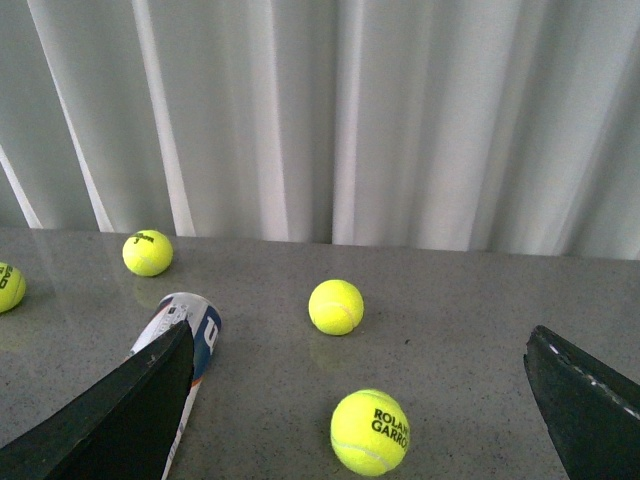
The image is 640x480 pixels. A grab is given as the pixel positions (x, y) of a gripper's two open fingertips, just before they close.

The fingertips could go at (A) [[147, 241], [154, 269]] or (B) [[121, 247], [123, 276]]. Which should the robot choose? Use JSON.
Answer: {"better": "A", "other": "slips"}

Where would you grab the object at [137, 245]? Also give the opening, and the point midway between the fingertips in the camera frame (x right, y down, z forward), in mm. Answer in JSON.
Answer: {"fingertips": [[120, 262], [173, 243]], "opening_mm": 82, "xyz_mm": [-259, 11, 596]}

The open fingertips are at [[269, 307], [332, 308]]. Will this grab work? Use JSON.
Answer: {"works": false, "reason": "finger_hits_object"}

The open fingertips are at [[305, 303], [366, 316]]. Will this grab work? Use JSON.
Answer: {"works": true}

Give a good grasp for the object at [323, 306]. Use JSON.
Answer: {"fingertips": [[304, 310], [366, 307]]}

